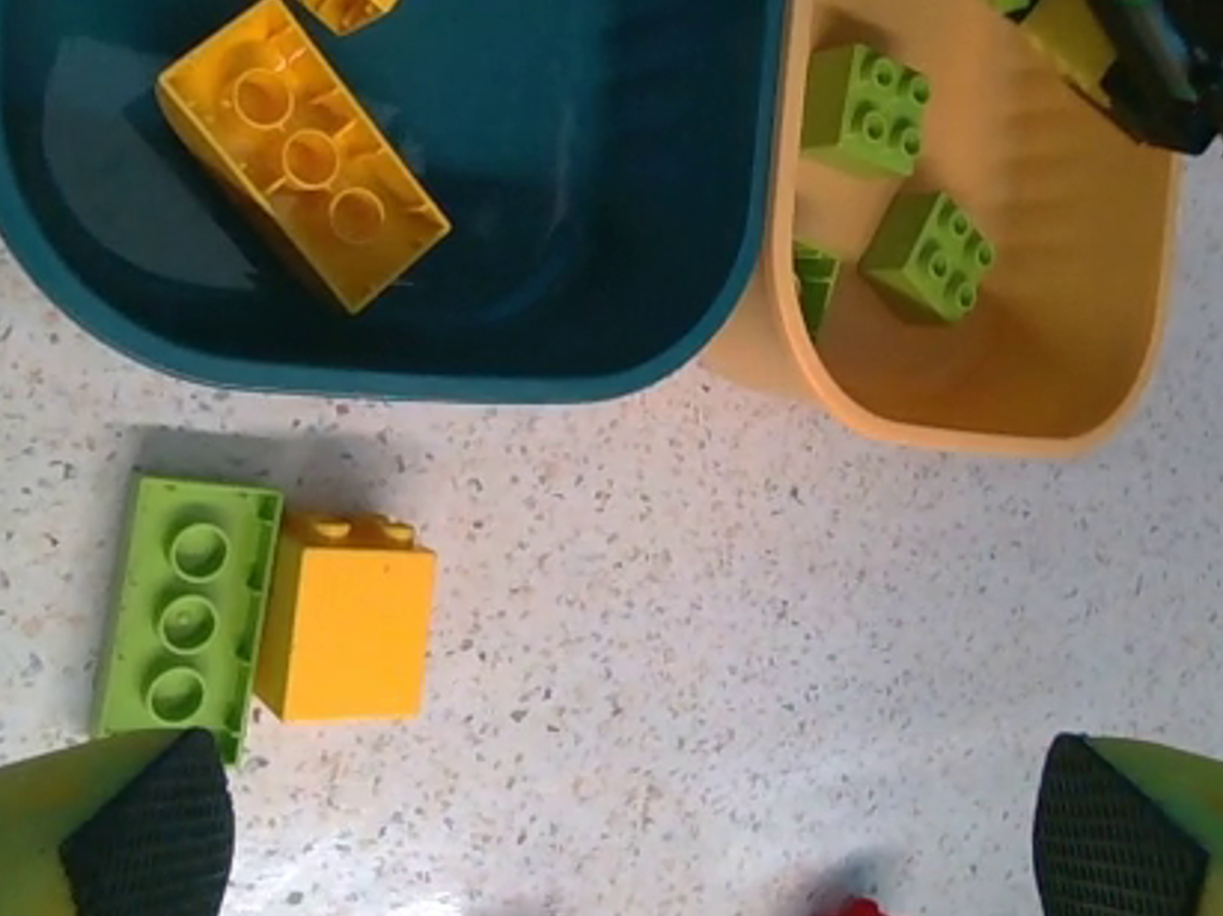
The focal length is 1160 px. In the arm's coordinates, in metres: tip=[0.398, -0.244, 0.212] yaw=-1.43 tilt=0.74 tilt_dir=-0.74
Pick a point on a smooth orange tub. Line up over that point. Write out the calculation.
Smooth orange tub: at (1010, 382)
Going straight down, the gripper lands at: (134, 505)
Gap right in the image ~ 0.256 m
Gap up in the image ~ 0.022 m
Image right, in the arm's axes = (cos(yaw), sin(yaw)) = (cos(-1.43), sin(-1.43)) = (0.140, -0.990)
Image up, in the arm's axes = (-sin(yaw), cos(yaw)) = (0.990, 0.140)
Move = gap right * image right + gap up * image up = 0.256 * (0.140, -0.990) + 0.022 * (0.990, 0.140) = (0.058, -0.250) m
New position = tip + move = (0.398, -0.244) + (0.058, -0.250) = (0.456, -0.494) m
Length of the move = sqrt(0.058**2 + (-0.250)**2) = 0.257 m
Already lined up (within 0.02 m)? 0.257 >= 0.02, so no
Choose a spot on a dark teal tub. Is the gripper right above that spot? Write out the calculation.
Dark teal tub: at (557, 13)
Going straight down, the gripper lands at: (134, 505)
Gap right in the image ~ 0.107 m
Gap up in the image ~ 0.122 m
Image right, in the arm's axes = (cos(yaw), sin(yaw)) = (cos(-1.43), sin(-1.43)) = (0.140, -0.990)
Image up, in the arm's axes = (-sin(yaw), cos(yaw)) = (0.990, 0.140)
Move = gap right * image right + gap up * image up = 0.107 * (0.140, -0.990) + 0.122 * (0.990, 0.140) = (0.136, -0.089) m
New position = tip + move = (0.398, -0.244) + (0.136, -0.089) = (0.534, -0.333) m
Length of the move = sqrt(0.136**2 + (-0.089)**2) = 0.163 m
Lined up (within 0.02 m)? 0.163 >= 0.02, so no
